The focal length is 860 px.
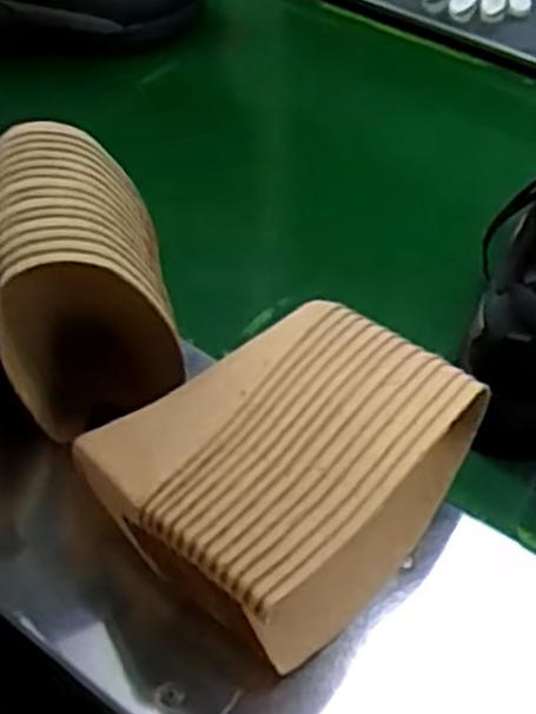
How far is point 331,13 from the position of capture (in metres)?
1.064

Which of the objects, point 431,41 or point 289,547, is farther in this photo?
point 431,41

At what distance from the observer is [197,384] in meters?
0.502

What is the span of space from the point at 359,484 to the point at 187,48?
2.098 feet

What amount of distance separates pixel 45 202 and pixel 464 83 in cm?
62.3

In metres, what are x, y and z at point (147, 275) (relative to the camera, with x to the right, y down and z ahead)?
(-0.071, -0.049, 0.515)

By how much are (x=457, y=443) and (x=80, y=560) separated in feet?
0.844

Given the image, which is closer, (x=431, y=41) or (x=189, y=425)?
(x=189, y=425)

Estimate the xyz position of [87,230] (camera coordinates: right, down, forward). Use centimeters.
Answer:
(-10.4, -7.3, 50.4)

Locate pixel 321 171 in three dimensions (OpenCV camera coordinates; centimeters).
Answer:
(6.2, -21.8, 101.0)

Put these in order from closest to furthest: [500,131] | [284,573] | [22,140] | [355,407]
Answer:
1. [284,573]
2. [355,407]
3. [22,140]
4. [500,131]

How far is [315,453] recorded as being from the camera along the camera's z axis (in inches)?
18.22

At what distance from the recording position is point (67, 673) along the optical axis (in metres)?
0.507

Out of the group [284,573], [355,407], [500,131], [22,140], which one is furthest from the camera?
[500,131]

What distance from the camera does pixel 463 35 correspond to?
1.008 meters

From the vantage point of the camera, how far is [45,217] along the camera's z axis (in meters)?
0.500

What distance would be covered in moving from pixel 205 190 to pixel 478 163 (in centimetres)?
31.9

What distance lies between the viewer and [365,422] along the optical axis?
1.549 feet

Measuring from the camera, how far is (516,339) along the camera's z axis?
0.540 metres

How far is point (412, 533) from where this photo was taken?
53.8cm

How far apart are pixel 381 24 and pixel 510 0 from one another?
15.4 centimetres

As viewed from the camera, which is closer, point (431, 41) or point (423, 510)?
point (423, 510)

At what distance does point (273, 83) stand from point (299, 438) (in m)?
0.593
